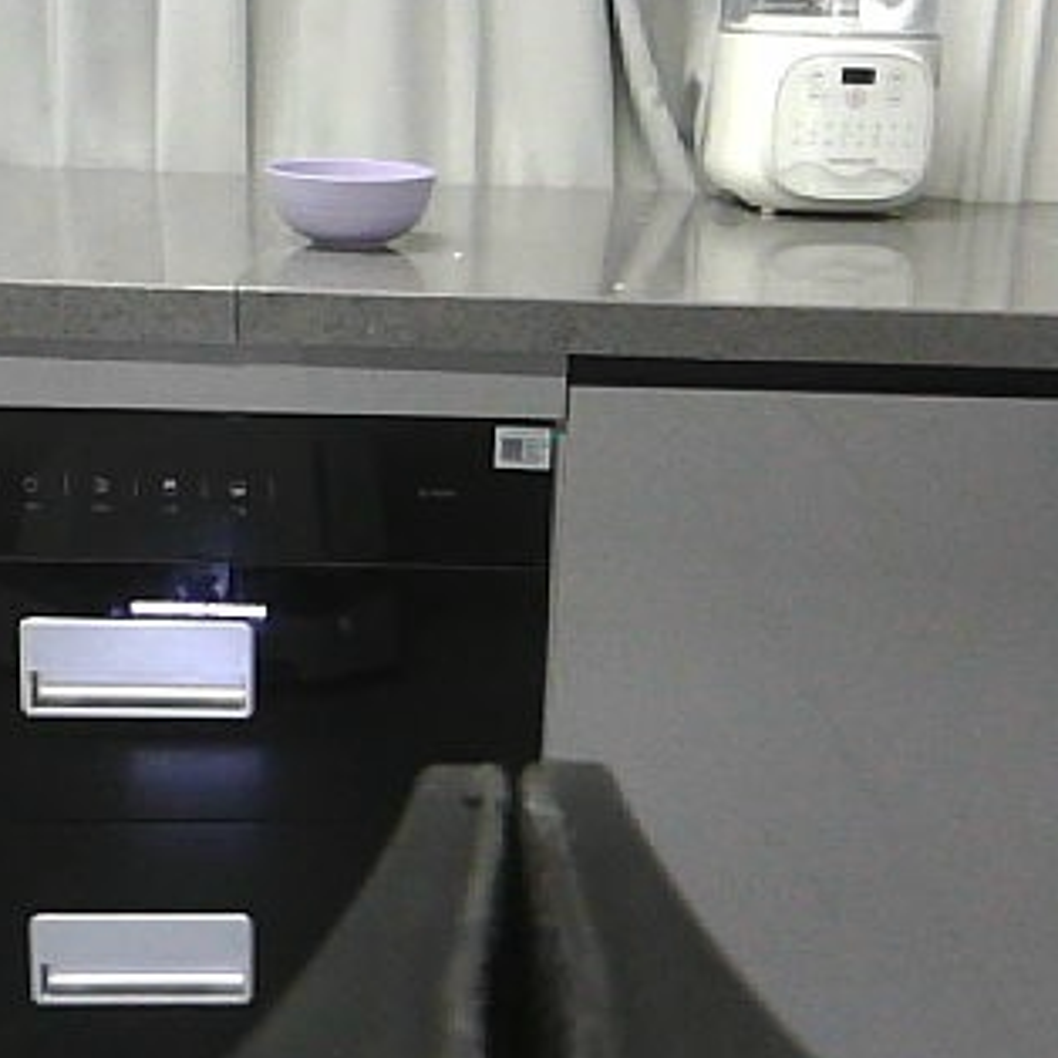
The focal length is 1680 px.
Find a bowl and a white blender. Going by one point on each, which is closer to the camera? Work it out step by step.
Bowl: at (331, 200), depth ≈ 124.8 cm
White blender: at (817, 116), depth ≈ 152.8 cm
Comparison: 124.8 < 152.8
Answer: bowl
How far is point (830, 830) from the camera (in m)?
1.241
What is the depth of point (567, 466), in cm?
117.8
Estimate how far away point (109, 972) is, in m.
1.286
